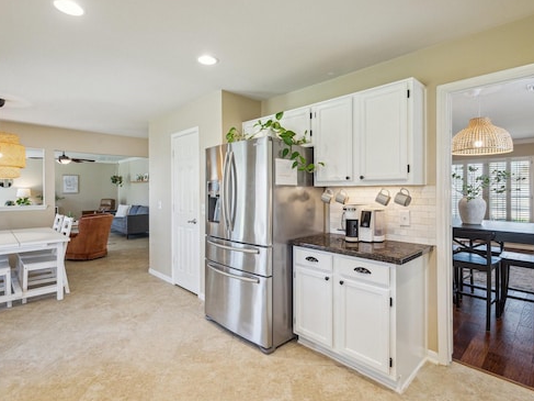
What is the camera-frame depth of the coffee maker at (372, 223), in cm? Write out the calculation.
Edges: (372, 209), (372, 242)
True size across the view ≈ 28.1 cm
Size in pixels = 242 − 209 = 33 px
Focal length ≈ 300 px
Depth = focal length × true size / size in pixels = 300 × 28.1 / 33 = 255.5 cm
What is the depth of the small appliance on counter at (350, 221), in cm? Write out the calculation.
Edges: (351, 205), (350, 241)
True size across the view ≈ 31.5 cm
Size in pixels = √((351 − 350)² + (241 − 205)²) = 36 px
Depth = focal length × true size / size in pixels = 300 × 31.5 / 36 = 262.5 cm
